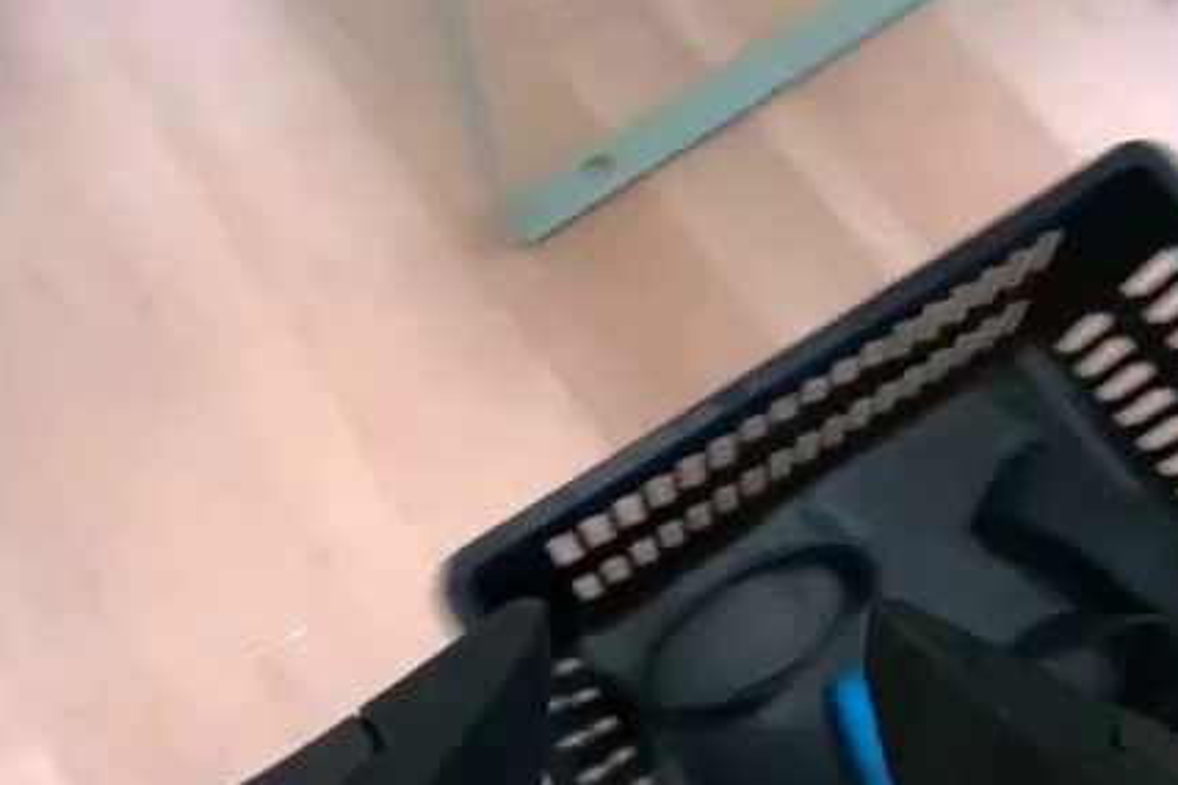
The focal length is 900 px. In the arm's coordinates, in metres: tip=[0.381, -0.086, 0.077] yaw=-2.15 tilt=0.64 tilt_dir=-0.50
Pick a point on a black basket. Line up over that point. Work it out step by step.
Black basket: at (1110, 308)
Spot straight below the gripper: (708, 687)
Gap right in the image ~ 0.085 m
Gap up in the image ~ 0.076 m
Image right, in the arm's axes = (cos(yaw), sin(yaw)) = (cos(-2.15), sin(-2.15)) = (-0.547, -0.837)
Image up, in the arm's axes = (-sin(yaw), cos(yaw)) = (0.837, -0.547)
Move = gap right * image right + gap up * image up = 0.085 * (-0.547, -0.837) + 0.076 * (0.837, -0.547) = (0.017, -0.113) m
New position = tip + move = (0.381, -0.086) + (0.017, -0.113) = (0.398, -0.199) m
Distance to move = sqrt(0.017**2 + (-0.113)**2) = 0.114 m
Lined up to begin with (within 0.02 m)? 0.114 >= 0.02, so no
